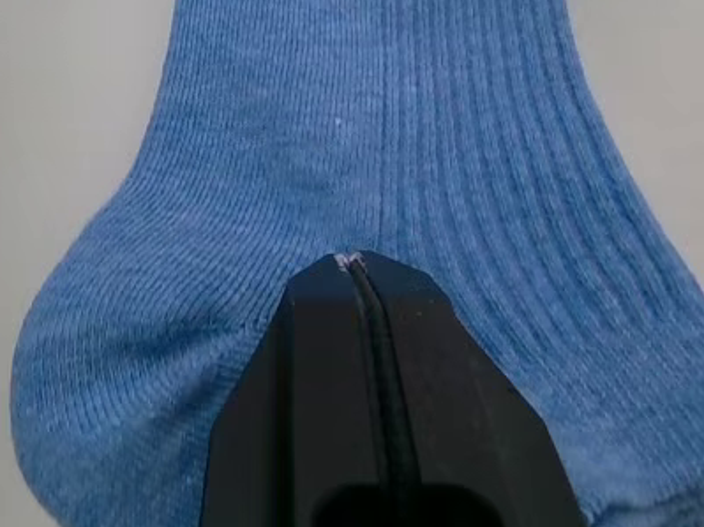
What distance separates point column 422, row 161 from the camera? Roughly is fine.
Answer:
4 inches
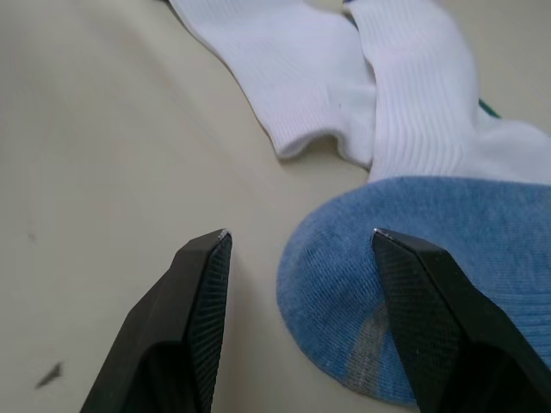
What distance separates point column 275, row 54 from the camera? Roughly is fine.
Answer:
7 inches
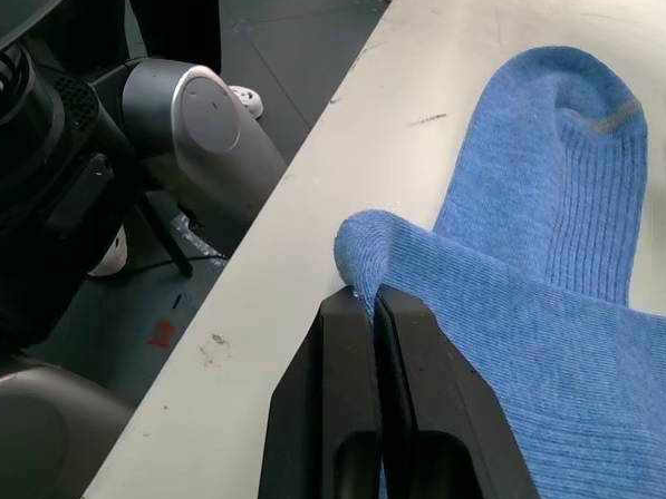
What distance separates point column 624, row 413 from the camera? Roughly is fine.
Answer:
4 inches
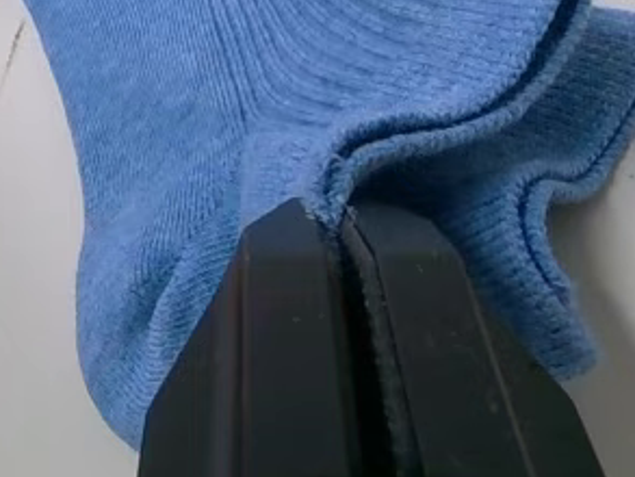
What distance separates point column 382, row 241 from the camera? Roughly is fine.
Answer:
3 inches
